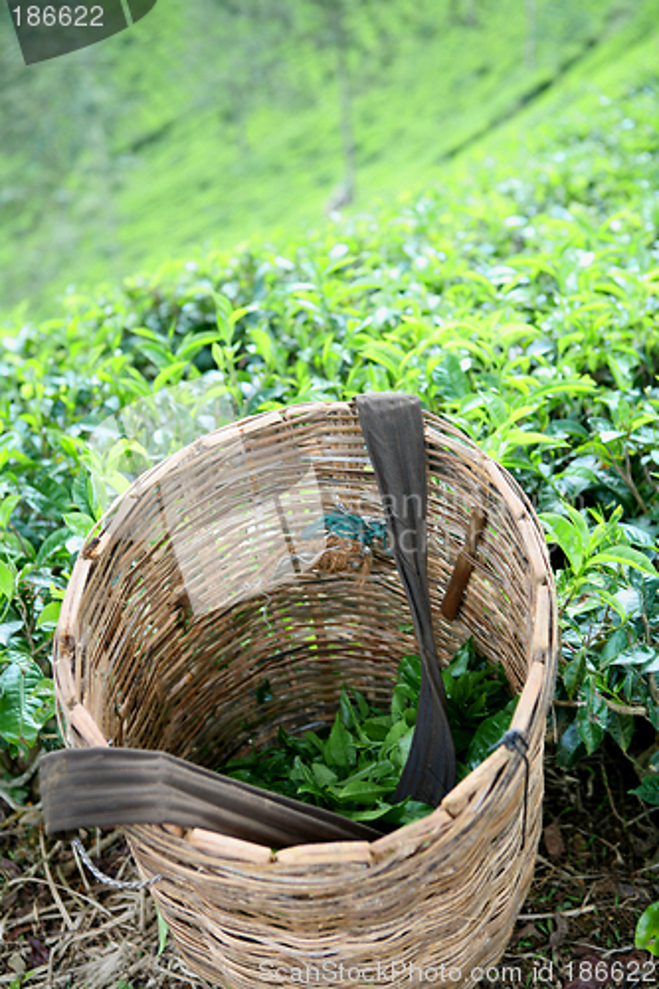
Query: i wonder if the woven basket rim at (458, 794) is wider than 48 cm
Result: Nope
